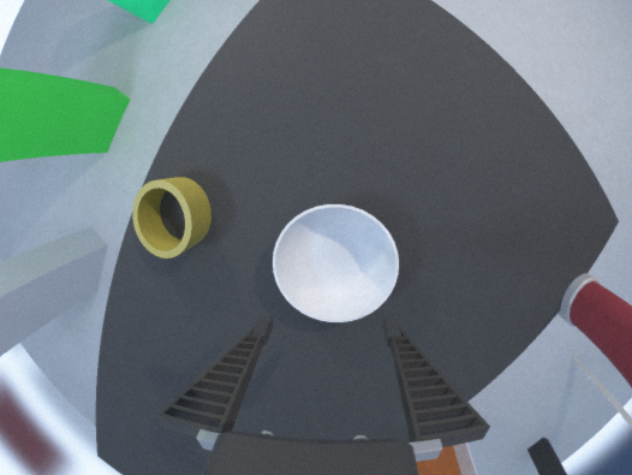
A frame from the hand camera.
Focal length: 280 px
Question: In terms of distance to the camera, which is greater: the bowl at [335, 262] or the spot at [552, 386]?
Answer: spot at [552, 386]

Question: how much behind the spot at [314, 354] is the spot at [136, 101]
Answer in millimetres. Leave out the unit.
Answer: 821

Question: Tell me the distance from the viewpoint to the spot at [522, 401]. Answer in millimetres. Leave out the unit.
Answer: 1418

Question: How far back from the lens is the spot at [541, 190]? Answer in millimetres. Leave out the unit.
Answer: 270

Question: depth of the spot at [500, 180]
Answer in millimetres. Leave out the unit.
Answer: 277

Question: How far do you reckon the spot at [136, 101] is from the bowl at [335, 262]? Answer in millimetres. Leave out the unit.
Answer: 1562

Question: Estimate how far from the lens the spot at [138, 75] is. Answer in millimetres. Leave out the unit.
Answer: 1148

